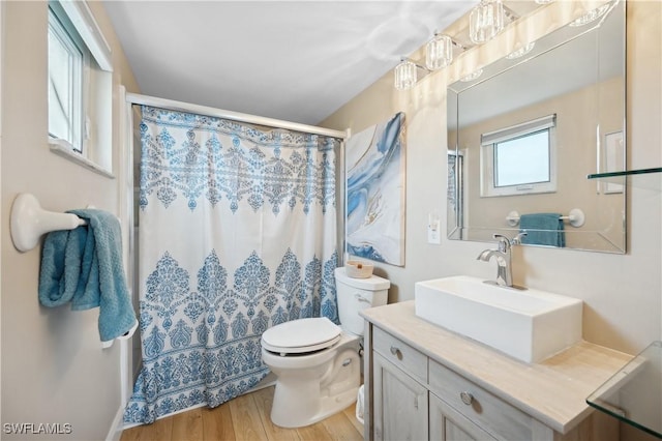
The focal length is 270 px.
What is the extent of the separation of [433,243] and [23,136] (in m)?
1.58

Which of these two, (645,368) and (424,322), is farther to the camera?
(424,322)

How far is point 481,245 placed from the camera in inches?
48.5

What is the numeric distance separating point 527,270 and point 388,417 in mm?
815

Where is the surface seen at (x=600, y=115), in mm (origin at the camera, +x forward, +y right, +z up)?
(887, 900, 351)

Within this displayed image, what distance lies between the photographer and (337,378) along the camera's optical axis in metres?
1.72

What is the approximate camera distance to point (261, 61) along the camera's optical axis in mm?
1645

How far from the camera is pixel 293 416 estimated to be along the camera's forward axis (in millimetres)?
1536

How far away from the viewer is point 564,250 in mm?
966

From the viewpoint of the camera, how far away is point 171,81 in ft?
6.21

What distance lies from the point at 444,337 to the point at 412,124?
3.93 feet

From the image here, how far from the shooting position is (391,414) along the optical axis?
105cm

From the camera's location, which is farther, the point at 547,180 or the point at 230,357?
the point at 230,357

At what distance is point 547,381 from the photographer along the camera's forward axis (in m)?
0.68

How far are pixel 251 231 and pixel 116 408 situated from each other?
1.19m

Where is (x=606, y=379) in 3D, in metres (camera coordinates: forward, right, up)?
(0.71, 0.73, -0.42)

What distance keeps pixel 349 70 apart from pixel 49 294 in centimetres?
179

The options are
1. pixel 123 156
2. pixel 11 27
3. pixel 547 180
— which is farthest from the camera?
pixel 123 156

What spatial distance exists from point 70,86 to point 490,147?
184 centimetres

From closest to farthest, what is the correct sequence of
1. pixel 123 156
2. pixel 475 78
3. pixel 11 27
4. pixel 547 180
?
pixel 11 27 < pixel 547 180 < pixel 475 78 < pixel 123 156

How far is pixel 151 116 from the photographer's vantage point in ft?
5.15

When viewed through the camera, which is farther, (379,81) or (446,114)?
(379,81)

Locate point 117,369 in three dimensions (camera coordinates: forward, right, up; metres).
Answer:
(1.45, -1.17, -0.81)
